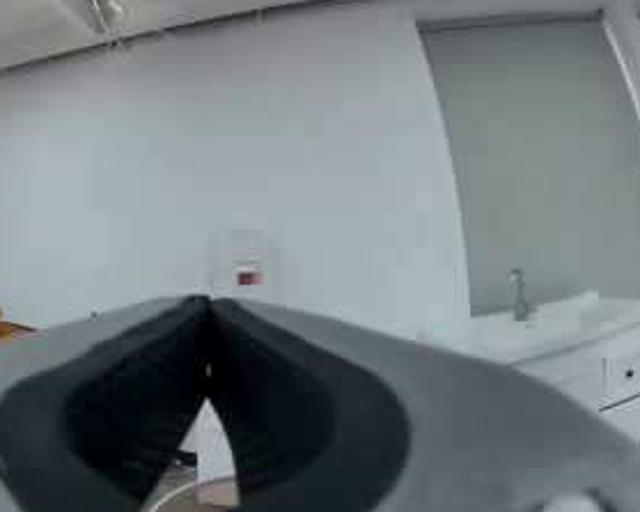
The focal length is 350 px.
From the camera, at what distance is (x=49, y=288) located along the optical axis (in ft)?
6.32

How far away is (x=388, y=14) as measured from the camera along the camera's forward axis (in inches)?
74.61

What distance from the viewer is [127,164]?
1.91 metres

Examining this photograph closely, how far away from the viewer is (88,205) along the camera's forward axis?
6.295ft

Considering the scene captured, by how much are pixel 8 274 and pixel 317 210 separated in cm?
223.7

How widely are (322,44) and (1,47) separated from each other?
111.06 inches

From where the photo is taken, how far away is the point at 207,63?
190.3 cm

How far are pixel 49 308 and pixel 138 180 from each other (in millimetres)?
1095

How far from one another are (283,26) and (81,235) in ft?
6.39

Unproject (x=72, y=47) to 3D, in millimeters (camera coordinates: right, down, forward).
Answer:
(-1803, -1467, 1769)

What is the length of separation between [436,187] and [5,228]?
2.93m

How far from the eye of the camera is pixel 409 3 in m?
1.89

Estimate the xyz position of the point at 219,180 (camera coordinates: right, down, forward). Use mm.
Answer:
(-567, -417, 1910)

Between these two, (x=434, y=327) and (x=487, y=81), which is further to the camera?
(x=487, y=81)

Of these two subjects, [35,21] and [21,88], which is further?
[21,88]

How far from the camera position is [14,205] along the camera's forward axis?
1.92m

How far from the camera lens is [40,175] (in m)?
1.92

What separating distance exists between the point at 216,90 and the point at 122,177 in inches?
33.24

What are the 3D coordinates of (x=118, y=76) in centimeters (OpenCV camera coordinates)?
(-139.5, -120.9, 190.7)

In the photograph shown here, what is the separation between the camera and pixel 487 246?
2087 millimetres
